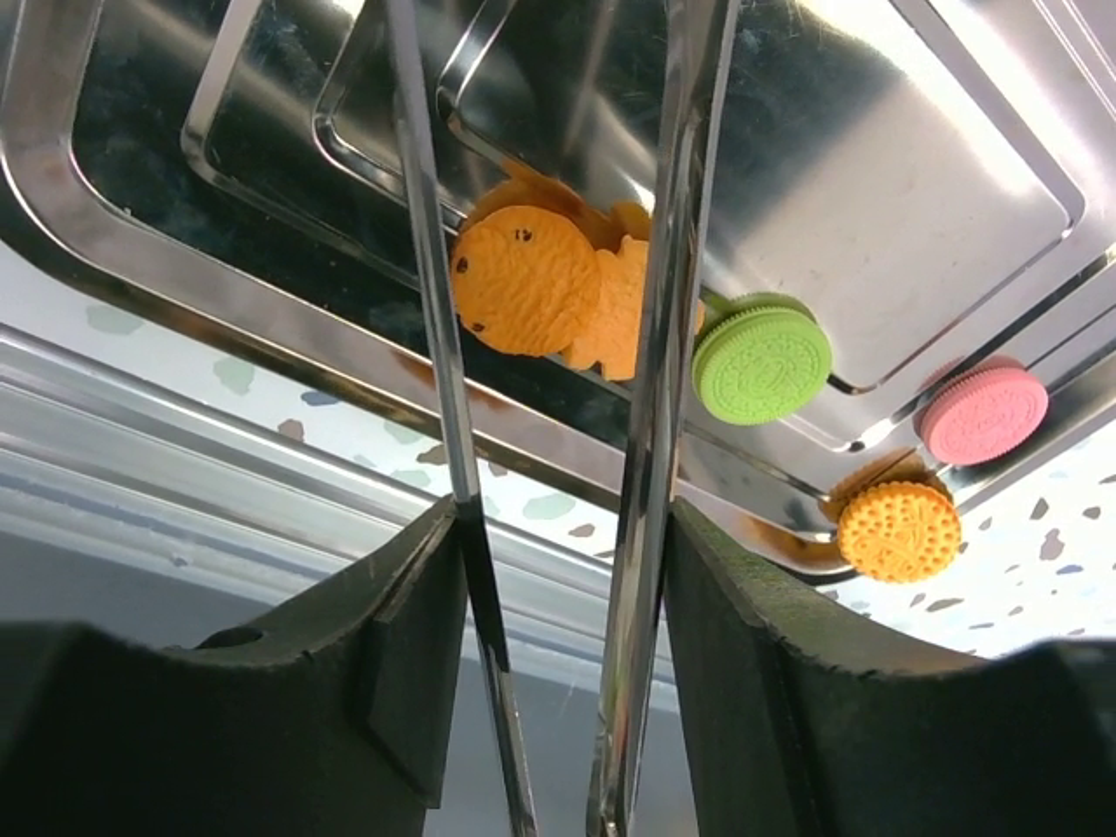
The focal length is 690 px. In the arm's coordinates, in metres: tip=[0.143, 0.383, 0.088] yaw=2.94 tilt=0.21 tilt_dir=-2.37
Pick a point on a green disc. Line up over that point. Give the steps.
Green disc: at (762, 358)
Where the gripper would land: (542, 355)
Gap right in the picture ≈ 0.070 m
Gap up in the picture ≈ -0.013 m
Picture right, in the arm's axes = (cos(yaw), sin(yaw)) = (cos(2.94), sin(2.94)) = (-0.980, 0.200)
Picture up, in the arm's axes = (-sin(yaw), cos(yaw)) = (-0.200, -0.980)
Move = gap right · picture right + gap up · picture up = 0.070 · (-0.980, 0.200) + (-0.013) · (-0.200, -0.980) = (-0.066, 0.027) m
Target = tip + move = (0.143, 0.383) + (-0.066, 0.027) = (0.077, 0.410) m
Distance to move = √((-0.066)² + 0.027²) = 0.071 m
Already lined up (within 0.02 m)? 0.071 ≥ 0.02, so no
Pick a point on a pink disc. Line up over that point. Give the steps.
Pink disc: at (982, 414)
Where the gripper would land: (542, 355)
Gap right in the picture ≈ 0.162 m
Gap up in the picture ≈ -0.048 m
Picture right, in the arm's axes = (cos(yaw), sin(yaw)) = (cos(2.94), sin(2.94)) = (-0.980, 0.200)
Picture up, in the arm's axes = (-sin(yaw), cos(yaw)) = (-0.200, -0.980)
Move = gap right · picture right + gap up · picture up = 0.162 · (-0.980, 0.200) + (-0.048) · (-0.200, -0.980) = (-0.149, 0.079) m
Target = tip + move = (0.143, 0.383) + (-0.149, 0.079) = (-0.006, 0.462) m
Distance to move = √((-0.149)² + 0.079²) = 0.169 m
Already lined up (within 0.02 m)? 0.169 ≥ 0.02, so no
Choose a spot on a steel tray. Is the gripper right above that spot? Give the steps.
Steel tray: at (140, 227)
Where the gripper would land: (542, 355)
Gap right in the picture ≈ -0.102 m
Gap up in the picture ≈ 0.037 m
Picture right, in the arm's axes = (cos(yaw), sin(yaw)) = (cos(2.94), sin(2.94)) = (-0.980, 0.200)
Picture up, in the arm's axes = (-sin(yaw), cos(yaw)) = (-0.200, -0.980)
Move = gap right · picture right + gap up · picture up = -0.102 · (-0.980, 0.200) + 0.037 · (-0.200, -0.980) = (0.093, -0.057) m
Target = tip + move = (0.143, 0.383) + (0.093, -0.057) = (0.236, 0.326) m
Distance to move = √(0.093² + (-0.057)²) = 0.109 m
Lined up (within 0.02 m)? 0.109 ≥ 0.02, so no
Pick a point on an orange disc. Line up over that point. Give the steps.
Orange disc: at (898, 530)
Where the gripper would land: (542, 355)
Gap right in the picture ≈ 0.145 m
Gap up in the picture ≈ -0.104 m
Picture right, in the arm's axes = (cos(yaw), sin(yaw)) = (cos(2.94), sin(2.94)) = (-0.980, 0.200)
Picture up, in the arm's axes = (-sin(yaw), cos(yaw)) = (-0.200, -0.980)
Move = gap right · picture right + gap up · picture up = 0.145 · (-0.980, 0.200) + (-0.104) · (-0.200, -0.980) = (-0.121, 0.131) m
Target = tip + move = (0.143, 0.383) + (-0.121, 0.131) = (0.022, 0.514) m
Distance to move = √((-0.121)² + 0.131²) = 0.178 m
Already lined up (within 0.02 m)? 0.178 ≥ 0.02, so no
